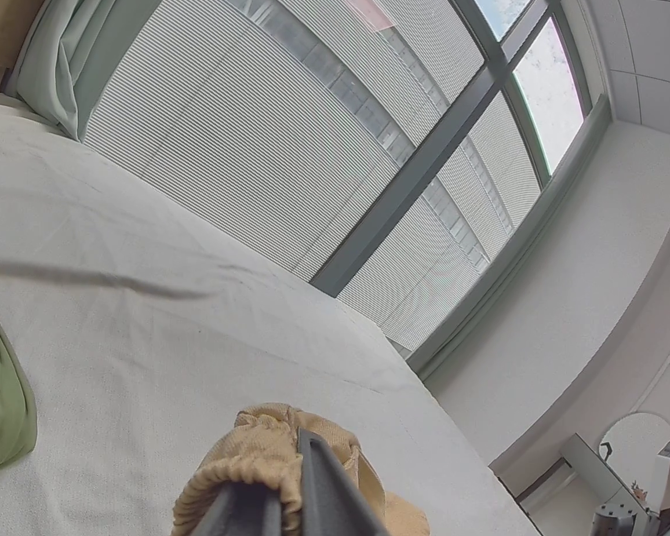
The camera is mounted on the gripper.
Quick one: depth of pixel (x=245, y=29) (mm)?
approximately 884 millimetres
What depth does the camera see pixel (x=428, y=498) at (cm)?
approximately 49.2 centimetres
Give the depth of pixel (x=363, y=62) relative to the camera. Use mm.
approximately 1168 millimetres
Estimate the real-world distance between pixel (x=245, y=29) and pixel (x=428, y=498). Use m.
approximately 1.456 metres
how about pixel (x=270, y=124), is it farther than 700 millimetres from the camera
yes
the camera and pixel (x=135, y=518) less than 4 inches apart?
no
